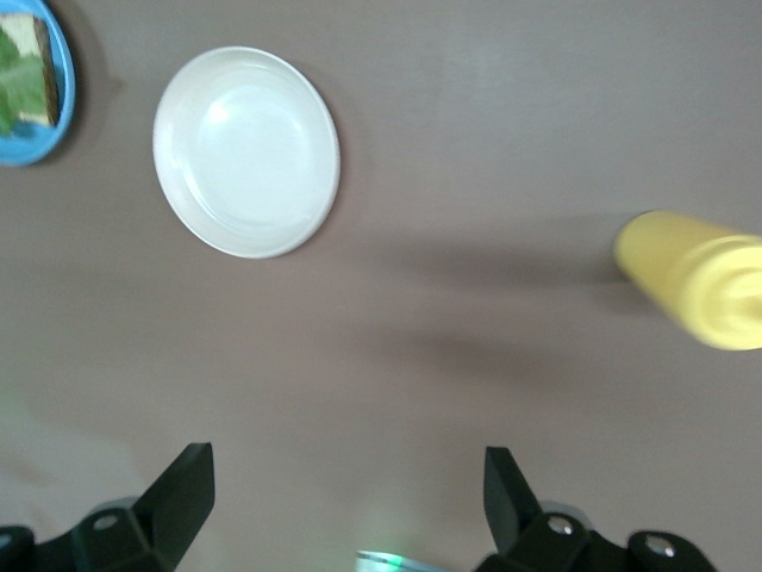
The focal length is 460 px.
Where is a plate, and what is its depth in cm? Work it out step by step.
Pixel: (247, 142)
Endpoints: (246, 48), (246, 256)
Span in pixels = 256 − 48 = 208 px
Real span ≈ 20.0 cm
Distance = focal length × real span / span in pixels = 460 × 20.0 / 208 = 44.2 cm
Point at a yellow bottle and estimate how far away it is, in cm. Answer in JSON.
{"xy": [697, 267], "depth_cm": 26.4}
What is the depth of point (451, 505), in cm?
53.4
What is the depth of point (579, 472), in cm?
48.5
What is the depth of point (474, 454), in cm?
50.7
